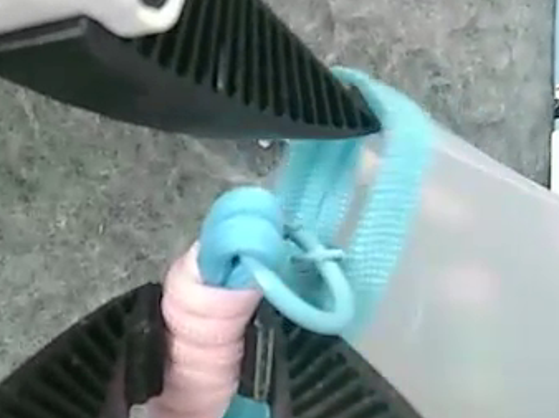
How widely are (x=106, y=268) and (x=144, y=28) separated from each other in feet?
0.566

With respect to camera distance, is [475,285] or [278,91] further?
[475,285]

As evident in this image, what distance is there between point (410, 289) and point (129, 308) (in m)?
0.165

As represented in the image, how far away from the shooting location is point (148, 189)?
0.252m

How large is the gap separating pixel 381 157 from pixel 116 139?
0.401 ft

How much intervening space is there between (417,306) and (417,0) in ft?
0.374

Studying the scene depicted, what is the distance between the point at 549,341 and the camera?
0.286 m

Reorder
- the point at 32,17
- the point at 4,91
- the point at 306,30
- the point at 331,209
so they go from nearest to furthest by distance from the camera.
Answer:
the point at 32,17 < the point at 331,209 < the point at 4,91 < the point at 306,30

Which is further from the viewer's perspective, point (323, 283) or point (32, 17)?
point (323, 283)

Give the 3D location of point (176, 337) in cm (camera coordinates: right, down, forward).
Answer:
(-1.8, 2.2, 12.7)

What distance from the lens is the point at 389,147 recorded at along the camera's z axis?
0.157 meters

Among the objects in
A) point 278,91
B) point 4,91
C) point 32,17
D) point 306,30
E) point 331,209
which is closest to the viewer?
point 32,17

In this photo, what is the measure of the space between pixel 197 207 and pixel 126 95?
0.158 meters

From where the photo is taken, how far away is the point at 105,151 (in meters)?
0.250

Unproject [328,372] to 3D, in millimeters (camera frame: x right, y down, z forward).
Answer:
(7, 24, 111)

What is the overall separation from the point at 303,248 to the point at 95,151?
0.131m

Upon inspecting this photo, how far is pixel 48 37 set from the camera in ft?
0.278

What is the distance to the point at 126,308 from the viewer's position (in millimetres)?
126

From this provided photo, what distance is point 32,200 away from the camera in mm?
243

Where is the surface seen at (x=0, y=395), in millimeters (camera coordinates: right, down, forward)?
(-37, 25, 98)

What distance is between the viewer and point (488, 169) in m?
0.283

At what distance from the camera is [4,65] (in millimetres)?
92

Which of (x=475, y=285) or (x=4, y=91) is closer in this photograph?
(x=4, y=91)
